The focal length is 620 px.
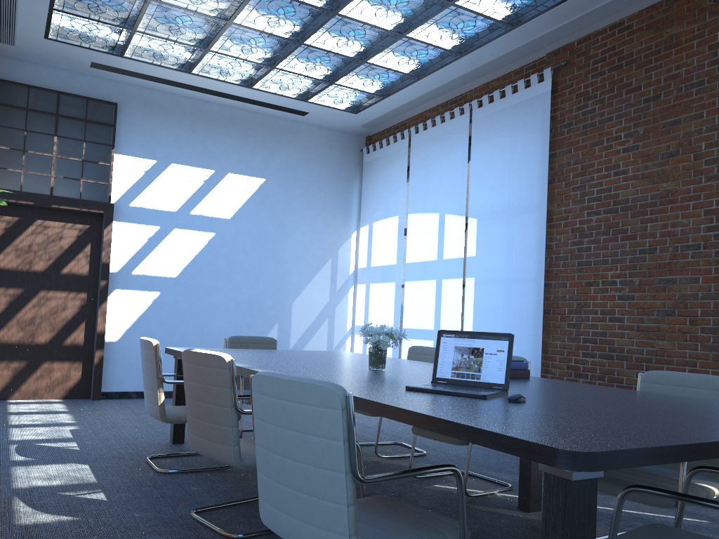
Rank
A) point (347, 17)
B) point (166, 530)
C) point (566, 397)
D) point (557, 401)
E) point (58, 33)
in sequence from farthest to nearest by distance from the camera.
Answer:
point (58, 33) → point (347, 17) → point (166, 530) → point (566, 397) → point (557, 401)

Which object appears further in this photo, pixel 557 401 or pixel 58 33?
pixel 58 33

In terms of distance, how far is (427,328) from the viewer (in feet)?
25.7

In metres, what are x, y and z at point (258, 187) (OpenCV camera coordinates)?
(-1.43, -1.51, 8.78)

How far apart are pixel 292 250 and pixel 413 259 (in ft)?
6.22

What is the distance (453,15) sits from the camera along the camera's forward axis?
228 inches

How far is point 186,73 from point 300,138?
2.07 metres

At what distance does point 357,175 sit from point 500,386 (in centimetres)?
714

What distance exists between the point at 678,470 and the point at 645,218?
270 centimetres

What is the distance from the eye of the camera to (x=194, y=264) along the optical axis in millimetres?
8311

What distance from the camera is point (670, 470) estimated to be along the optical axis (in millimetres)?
3306

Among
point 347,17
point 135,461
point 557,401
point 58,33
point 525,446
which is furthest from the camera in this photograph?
point 58,33

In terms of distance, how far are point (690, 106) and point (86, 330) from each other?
6907 mm

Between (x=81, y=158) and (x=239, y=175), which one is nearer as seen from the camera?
(x=81, y=158)

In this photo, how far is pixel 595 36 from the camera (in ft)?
19.5

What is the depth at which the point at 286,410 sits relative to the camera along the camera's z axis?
78.9 inches

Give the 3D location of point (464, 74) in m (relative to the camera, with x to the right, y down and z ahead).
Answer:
(1.20, -2.51, 7.10)

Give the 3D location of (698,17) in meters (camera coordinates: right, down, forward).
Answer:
(2.74, -2.24, 5.04)

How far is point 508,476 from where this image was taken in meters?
4.73

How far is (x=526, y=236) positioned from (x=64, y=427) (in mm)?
4882

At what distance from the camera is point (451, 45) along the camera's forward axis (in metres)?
6.44

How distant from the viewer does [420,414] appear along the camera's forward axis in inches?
82.6
